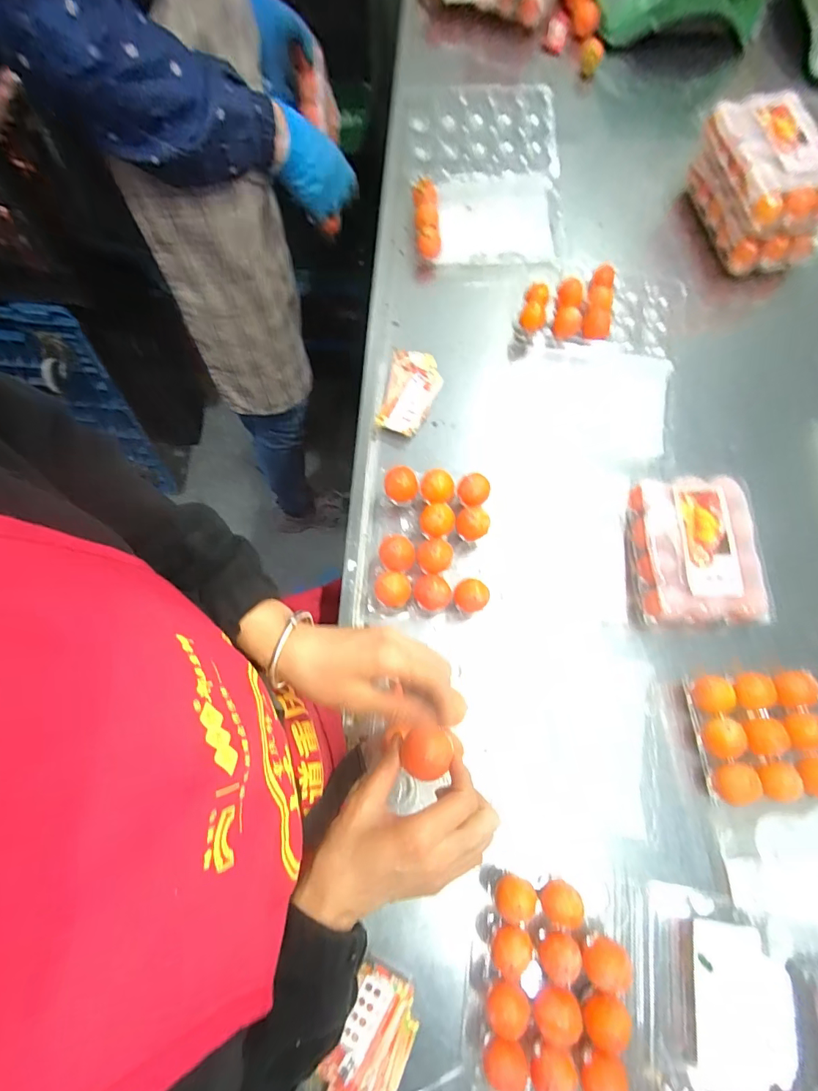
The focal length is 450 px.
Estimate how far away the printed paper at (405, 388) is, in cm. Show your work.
Edges: (422, 352), (399, 435)
Physical span ≈ 12.1 cm
Span in pixels = √((422 - 399)² + (435 - 352)²) = 86 px
Depth = focal length · physical span / span in pixels = 450 · 12.1 / 86 = 63.3 cm
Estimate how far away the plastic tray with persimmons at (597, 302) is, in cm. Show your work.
Edges: (520, 300), (685, 301)
Physical span ≈ 23.9 cm
Span in pixels = √((685 - 520)² + (301 - 300)²) = 165 px
Depth = focal length · physical span / span in pixels = 450 · 23.9 / 165 = 65.2 cm
